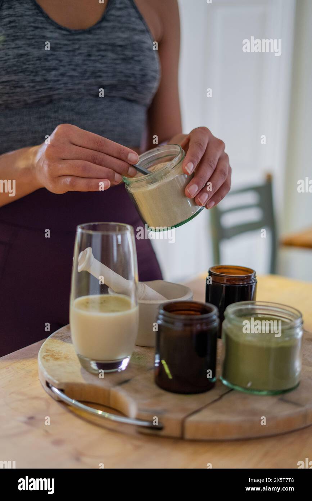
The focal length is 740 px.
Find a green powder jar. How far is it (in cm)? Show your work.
Location: (261, 347)
Endpoints: (259, 301), (263, 394)
Span in the image = sqrt((263 - 259)^2 + (394 - 301)^2) = 93 px
Actual span: about 9.1 cm
Depth = focal length * actual span / span in the image = 740 * 9.1 / 93 = 72.4 cm
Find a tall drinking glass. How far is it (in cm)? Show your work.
Location: (104, 296)
Endpoints: (104, 371), (105, 222)
Span in the image = sqrt((105 - 104)^2 + (371 - 222)^2) = 149 px
Actual span: about 15.0 cm
Depth = focal length * actual span / span in the image = 740 * 15.0 / 149 = 74.5 cm
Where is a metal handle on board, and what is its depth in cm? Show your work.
Location: (102, 412)
Endpoints: (46, 385), (160, 429)
Span in the image = sqrt((160 - 46)^2 + (429 - 385)^2) = 122 px
Actual span: about 11.7 cm
Depth = focal length * actual span / span in the image = 740 * 11.7 / 122 = 71.0 cm
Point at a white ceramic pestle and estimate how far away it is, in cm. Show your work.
Location: (114, 277)
Endpoints: (78, 258), (165, 300)
Span in the image = sqrt((165 - 78)^2 + (300 - 258)^2) = 97 px
Actual span: about 9.8 cm
Depth = focal length * actual span / span in the image = 740 * 9.8 / 97 = 74.8 cm
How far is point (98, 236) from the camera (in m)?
0.739
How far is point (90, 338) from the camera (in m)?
0.744
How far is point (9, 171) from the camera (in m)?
0.945
